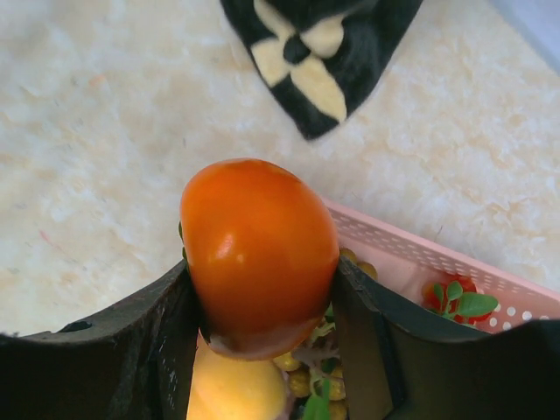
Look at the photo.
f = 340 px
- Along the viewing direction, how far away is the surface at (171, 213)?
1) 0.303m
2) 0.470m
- 1) 0.303m
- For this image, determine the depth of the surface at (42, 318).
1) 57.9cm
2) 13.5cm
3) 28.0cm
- 3) 28.0cm
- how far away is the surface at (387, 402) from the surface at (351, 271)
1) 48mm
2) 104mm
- 1) 48mm
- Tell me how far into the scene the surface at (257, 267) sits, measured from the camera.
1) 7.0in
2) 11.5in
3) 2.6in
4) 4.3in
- 4) 4.3in
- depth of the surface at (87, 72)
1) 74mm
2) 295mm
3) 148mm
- 2) 295mm
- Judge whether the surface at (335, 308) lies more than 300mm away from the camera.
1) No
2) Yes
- 1) No
